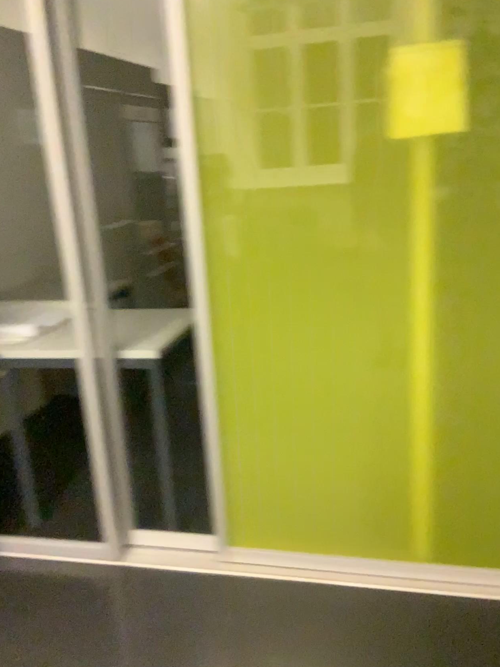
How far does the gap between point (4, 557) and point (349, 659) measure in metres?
1.26

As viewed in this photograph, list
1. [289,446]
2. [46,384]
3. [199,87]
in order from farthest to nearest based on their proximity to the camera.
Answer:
1. [46,384]
2. [289,446]
3. [199,87]

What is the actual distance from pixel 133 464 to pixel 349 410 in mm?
1303

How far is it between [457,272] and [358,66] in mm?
629

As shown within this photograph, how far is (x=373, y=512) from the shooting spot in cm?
208

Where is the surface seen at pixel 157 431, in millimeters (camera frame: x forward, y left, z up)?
(3028, 434, -461)

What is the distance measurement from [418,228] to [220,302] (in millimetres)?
627

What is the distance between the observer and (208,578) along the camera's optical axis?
2.14 m

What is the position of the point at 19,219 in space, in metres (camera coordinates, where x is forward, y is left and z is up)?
(3.20, 1.16, 0.58)

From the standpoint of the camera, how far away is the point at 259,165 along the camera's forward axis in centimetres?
184

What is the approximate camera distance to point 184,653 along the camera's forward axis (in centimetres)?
184

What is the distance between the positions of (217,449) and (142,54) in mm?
1226

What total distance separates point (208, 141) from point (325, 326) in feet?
2.12

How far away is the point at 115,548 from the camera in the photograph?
7.50 ft

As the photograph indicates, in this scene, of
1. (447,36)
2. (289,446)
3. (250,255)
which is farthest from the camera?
(289,446)

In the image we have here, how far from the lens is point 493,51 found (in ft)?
5.31

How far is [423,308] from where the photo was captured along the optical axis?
73.0 inches

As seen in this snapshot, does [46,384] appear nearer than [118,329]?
No

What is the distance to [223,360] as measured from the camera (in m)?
2.02

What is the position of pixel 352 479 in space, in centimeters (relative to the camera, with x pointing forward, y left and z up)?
(206, -33, -46)

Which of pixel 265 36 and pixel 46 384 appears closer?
pixel 265 36

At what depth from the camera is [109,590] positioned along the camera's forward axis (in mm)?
2118

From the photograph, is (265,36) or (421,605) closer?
(265,36)
